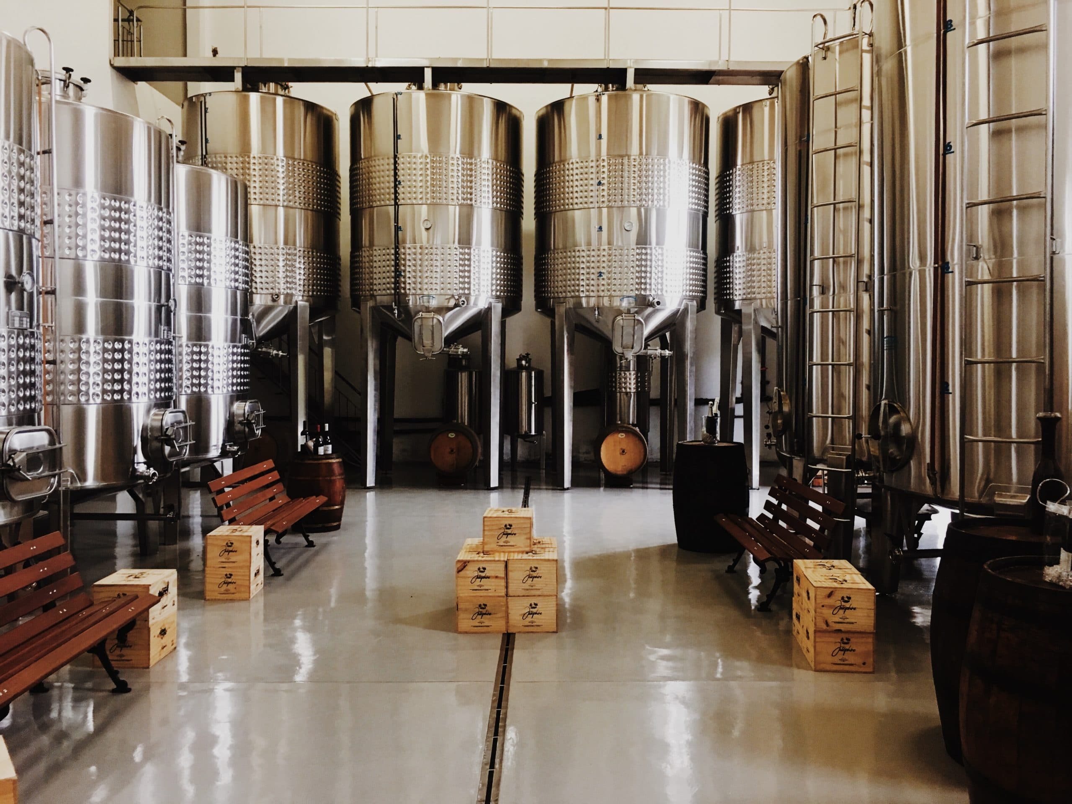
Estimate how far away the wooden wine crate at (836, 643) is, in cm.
383.8
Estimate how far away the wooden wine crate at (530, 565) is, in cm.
437.9
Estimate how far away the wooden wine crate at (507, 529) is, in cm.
460.2
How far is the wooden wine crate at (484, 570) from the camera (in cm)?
437.5
